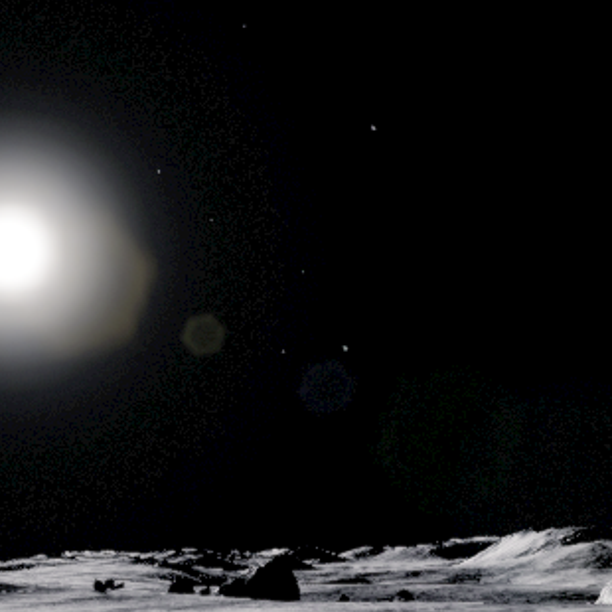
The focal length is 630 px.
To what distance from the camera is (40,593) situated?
7375 cm

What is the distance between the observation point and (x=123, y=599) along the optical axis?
67750 mm

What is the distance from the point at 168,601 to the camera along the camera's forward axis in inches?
2570

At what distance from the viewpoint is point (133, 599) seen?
6773 cm

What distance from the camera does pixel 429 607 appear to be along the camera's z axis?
180 ft
